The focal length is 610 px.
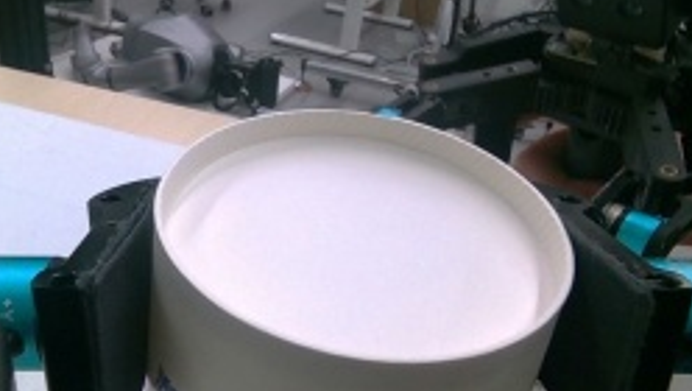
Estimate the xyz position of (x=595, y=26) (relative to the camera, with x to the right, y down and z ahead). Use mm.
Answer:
(92, -63, 240)

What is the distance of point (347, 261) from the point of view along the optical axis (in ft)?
0.267

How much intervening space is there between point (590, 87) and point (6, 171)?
39.6 centimetres

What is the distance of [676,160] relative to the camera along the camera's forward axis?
203mm

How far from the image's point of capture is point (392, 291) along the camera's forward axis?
7.8 centimetres

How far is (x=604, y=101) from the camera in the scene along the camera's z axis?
24.2 centimetres

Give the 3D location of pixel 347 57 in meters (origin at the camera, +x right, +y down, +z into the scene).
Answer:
(-0.002, -0.601, 2.686)

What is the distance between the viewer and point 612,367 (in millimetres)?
82

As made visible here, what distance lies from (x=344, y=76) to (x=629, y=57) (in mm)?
2243

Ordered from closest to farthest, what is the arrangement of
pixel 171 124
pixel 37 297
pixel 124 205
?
1. pixel 37 297
2. pixel 124 205
3. pixel 171 124

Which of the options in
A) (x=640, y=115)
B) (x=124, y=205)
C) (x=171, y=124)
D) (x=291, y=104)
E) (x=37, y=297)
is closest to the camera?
(x=37, y=297)

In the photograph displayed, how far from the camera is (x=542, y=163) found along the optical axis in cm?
28.1

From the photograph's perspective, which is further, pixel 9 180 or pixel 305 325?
pixel 9 180

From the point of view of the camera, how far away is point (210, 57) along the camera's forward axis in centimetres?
194.7

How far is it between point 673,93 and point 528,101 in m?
0.050

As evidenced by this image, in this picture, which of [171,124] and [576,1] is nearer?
[576,1]

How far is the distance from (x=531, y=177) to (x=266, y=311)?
0.233m

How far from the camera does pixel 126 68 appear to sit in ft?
6.282

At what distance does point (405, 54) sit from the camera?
2.909 meters

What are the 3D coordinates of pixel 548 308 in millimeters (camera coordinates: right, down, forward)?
(25, 14, 78)

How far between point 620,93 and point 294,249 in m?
0.195

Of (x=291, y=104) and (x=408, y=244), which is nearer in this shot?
(x=408, y=244)

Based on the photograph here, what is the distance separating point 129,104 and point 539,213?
0.570 m
